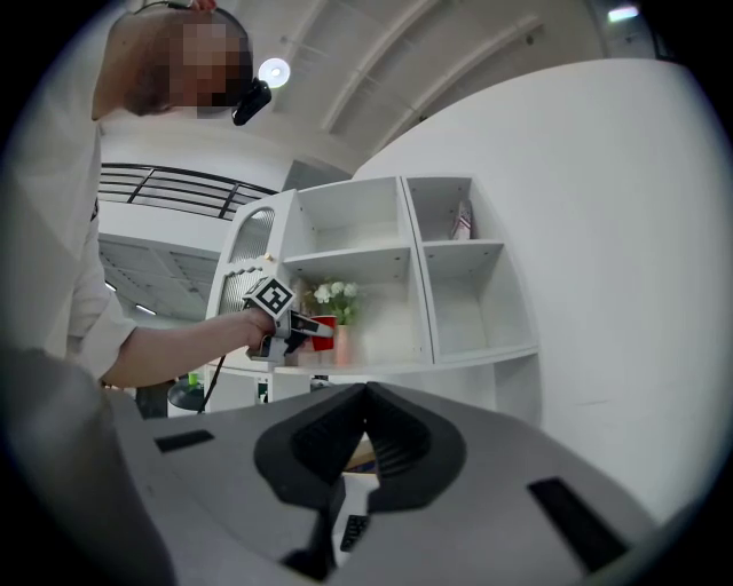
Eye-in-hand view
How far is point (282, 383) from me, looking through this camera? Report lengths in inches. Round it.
About 16 inches.
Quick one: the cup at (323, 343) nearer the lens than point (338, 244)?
Yes.
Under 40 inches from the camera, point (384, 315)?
Yes.
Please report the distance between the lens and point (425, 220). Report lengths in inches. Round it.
About 29 inches.
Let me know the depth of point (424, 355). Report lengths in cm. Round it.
About 38 centimetres.
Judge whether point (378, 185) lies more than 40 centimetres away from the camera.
Yes.
